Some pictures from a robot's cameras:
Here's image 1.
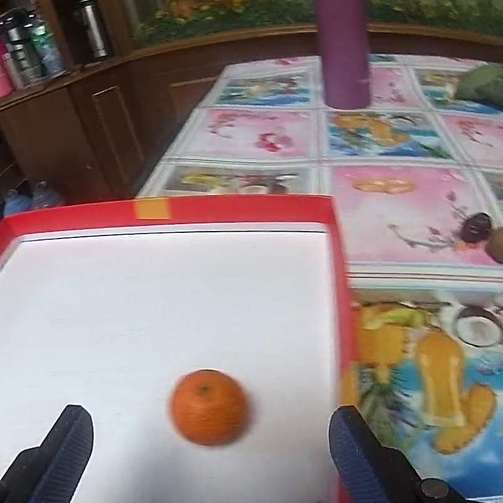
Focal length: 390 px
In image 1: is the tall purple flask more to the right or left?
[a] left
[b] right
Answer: b
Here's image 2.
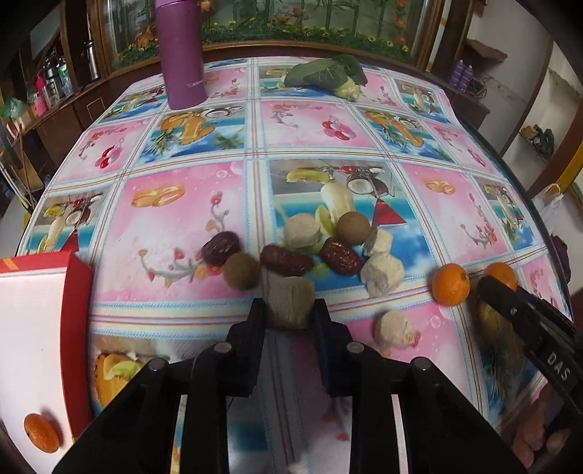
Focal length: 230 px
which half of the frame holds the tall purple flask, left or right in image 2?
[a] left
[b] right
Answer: a
